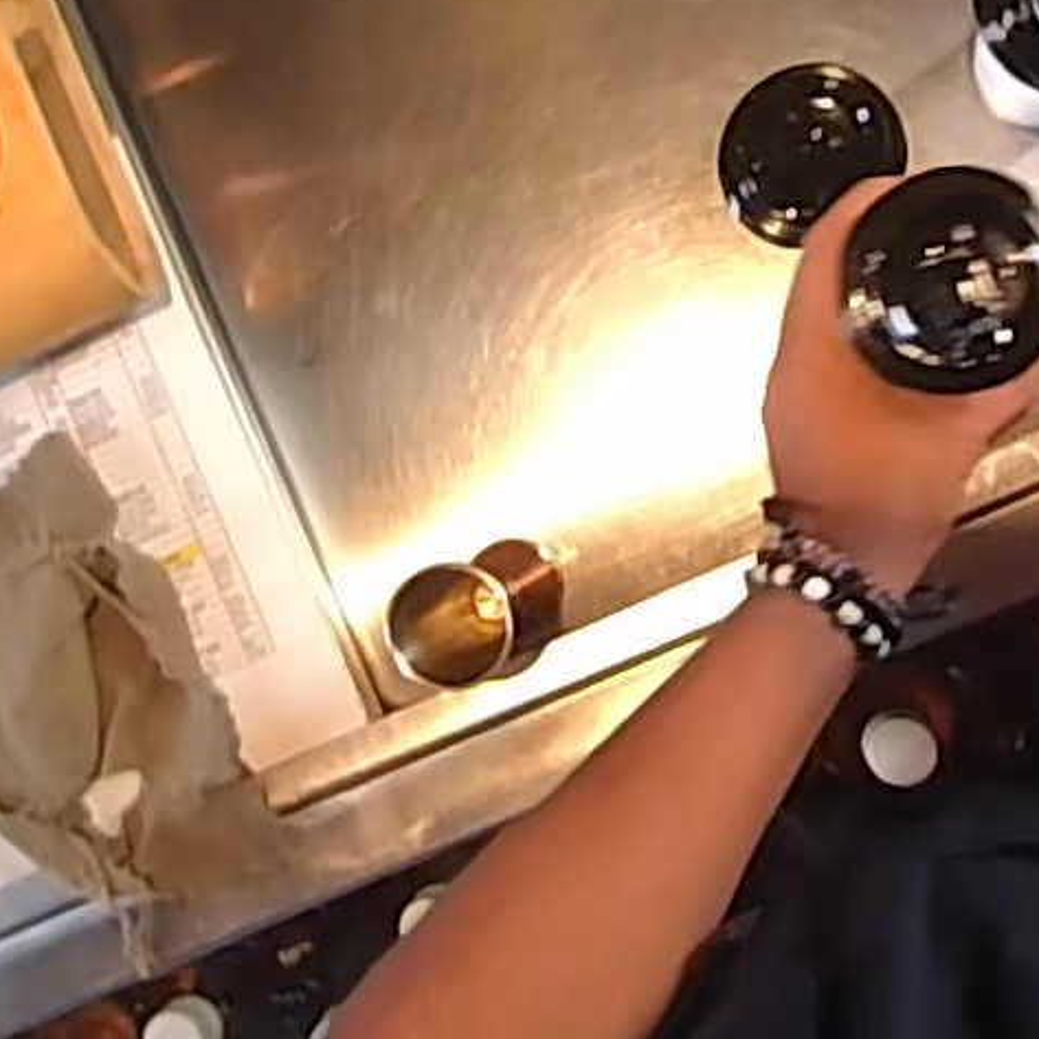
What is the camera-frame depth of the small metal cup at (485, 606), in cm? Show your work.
Edge pixels: (385, 616), (563, 616)
True span across the view ≈ 7.0 cm
Span in the image = 563 − 385 = 178 px
Focal length ≈ 1390 px
Distance = focal length × true span ÷ span in the image = 1390 × 7.0 ÷ 178 = 54.7 cm
